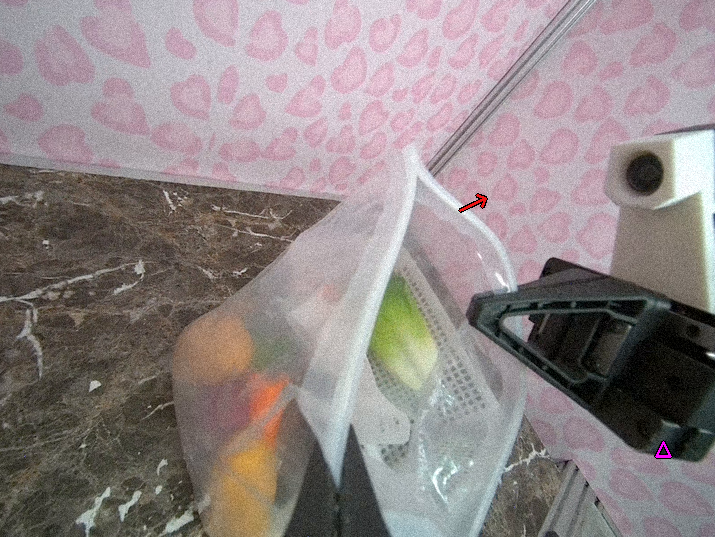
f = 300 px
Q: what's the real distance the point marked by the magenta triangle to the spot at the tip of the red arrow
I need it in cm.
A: 72.6
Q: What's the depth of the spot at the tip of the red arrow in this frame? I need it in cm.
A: 81.1
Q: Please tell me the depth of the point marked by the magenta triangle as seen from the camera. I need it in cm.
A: 15.3
